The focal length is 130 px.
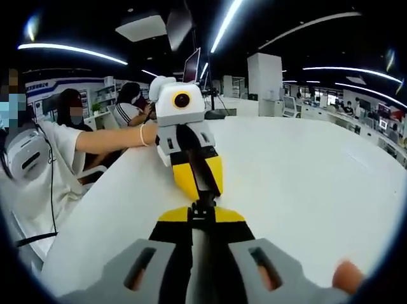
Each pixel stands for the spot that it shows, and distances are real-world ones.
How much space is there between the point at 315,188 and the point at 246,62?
606.9 centimetres

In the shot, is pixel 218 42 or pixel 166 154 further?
pixel 218 42

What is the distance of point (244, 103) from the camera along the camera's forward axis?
200.8 centimetres

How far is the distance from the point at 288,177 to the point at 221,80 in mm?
6047

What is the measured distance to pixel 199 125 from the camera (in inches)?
8.68

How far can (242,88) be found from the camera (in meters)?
5.298

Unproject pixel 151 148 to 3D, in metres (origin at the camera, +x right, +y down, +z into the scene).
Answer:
(-0.120, -0.007, 0.301)

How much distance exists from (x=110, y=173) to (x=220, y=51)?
5.446 meters

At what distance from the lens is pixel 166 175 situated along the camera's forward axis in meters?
0.202

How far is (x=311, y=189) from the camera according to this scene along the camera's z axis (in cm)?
14.1

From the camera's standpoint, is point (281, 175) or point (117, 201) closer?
point (117, 201)

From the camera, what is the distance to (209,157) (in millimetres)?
178

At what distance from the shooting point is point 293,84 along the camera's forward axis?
168.74 inches

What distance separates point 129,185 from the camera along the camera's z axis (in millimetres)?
176

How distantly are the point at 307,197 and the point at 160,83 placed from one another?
287 millimetres

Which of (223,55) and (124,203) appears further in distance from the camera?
(223,55)

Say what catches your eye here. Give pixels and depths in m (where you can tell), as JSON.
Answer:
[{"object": "buckle", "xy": [202, 207]}, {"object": "table", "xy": [305, 165], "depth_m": 0.201}, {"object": "monitor", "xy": [191, 63], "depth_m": 0.813}]

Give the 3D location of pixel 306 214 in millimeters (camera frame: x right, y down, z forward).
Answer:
(118, 72, 108)
